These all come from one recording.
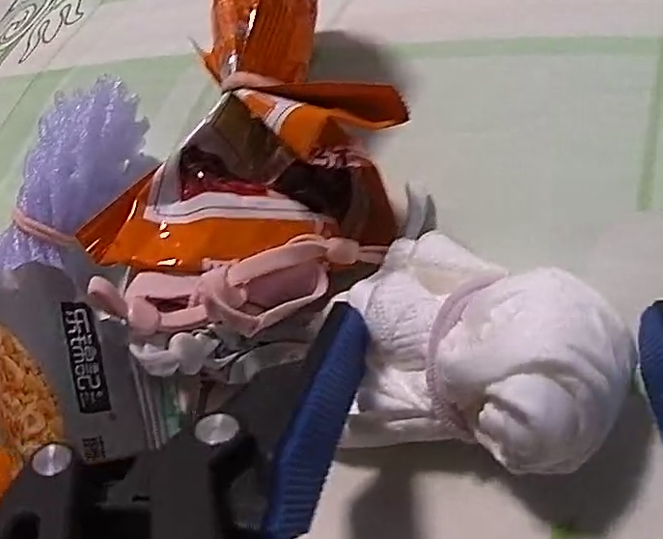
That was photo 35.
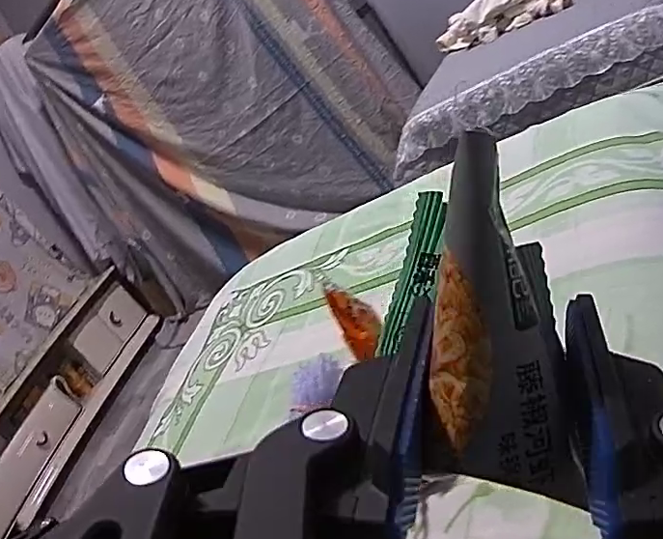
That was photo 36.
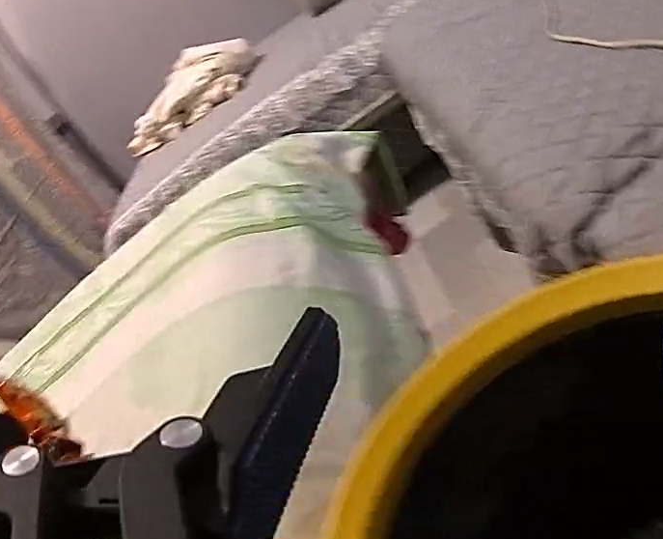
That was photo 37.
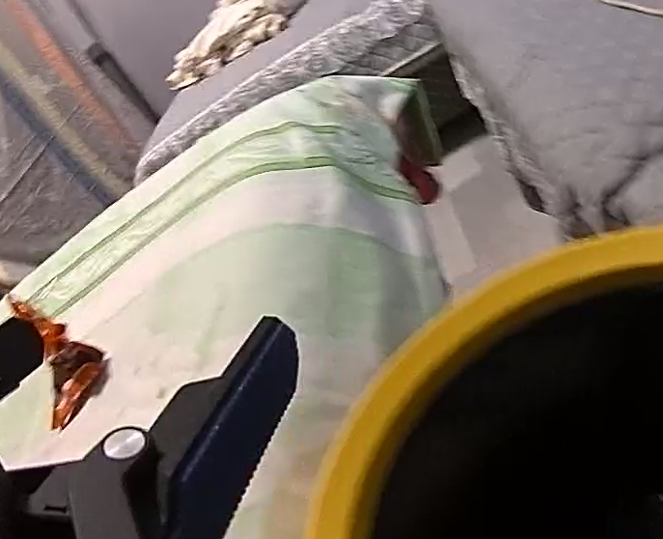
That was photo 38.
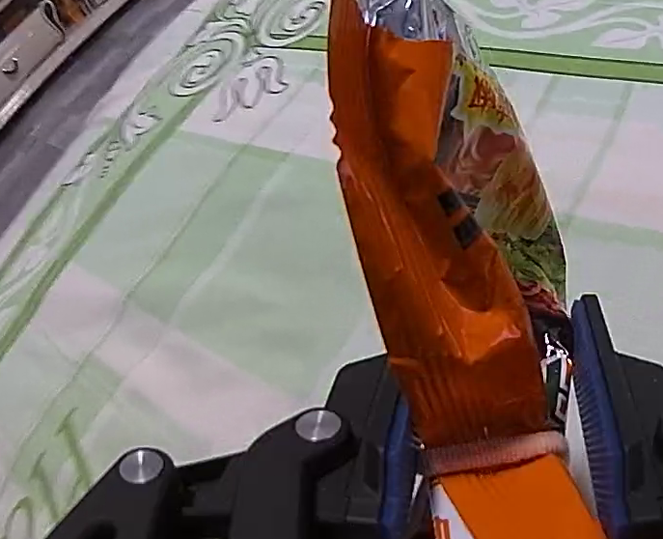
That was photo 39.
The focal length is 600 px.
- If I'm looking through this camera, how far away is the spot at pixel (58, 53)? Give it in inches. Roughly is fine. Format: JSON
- {"result_in": 94}
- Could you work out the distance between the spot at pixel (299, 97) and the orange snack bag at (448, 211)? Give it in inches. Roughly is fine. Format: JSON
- {"result_in": 13}
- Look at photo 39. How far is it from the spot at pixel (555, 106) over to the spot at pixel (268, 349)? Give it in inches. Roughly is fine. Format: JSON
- {"result_in": 7}
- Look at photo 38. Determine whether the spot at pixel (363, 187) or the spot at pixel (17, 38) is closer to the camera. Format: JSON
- {"result": "spot at pixel (363, 187)"}
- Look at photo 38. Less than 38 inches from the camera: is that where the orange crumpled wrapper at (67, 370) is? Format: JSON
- {"result": true}
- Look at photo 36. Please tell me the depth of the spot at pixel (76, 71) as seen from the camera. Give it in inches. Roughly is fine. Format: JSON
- {"result_in": 99}
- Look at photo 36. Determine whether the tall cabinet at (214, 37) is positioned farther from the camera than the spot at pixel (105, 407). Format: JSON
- {"result": false}
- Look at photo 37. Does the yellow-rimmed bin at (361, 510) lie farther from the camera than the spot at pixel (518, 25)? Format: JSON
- {"result": false}
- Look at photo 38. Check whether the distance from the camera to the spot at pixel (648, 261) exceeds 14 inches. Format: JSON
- {"result": false}
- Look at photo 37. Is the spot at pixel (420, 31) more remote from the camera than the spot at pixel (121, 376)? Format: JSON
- {"result": true}
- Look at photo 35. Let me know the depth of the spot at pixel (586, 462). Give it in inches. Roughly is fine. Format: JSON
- {"result_in": 4}
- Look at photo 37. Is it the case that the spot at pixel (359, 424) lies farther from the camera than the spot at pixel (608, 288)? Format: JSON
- {"result": true}
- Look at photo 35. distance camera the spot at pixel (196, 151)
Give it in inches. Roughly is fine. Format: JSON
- {"result_in": 6}
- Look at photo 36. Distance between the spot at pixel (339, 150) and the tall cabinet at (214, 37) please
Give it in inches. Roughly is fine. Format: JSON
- {"result_in": 26}
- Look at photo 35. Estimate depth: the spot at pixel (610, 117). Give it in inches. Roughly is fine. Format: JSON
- {"result_in": 6}
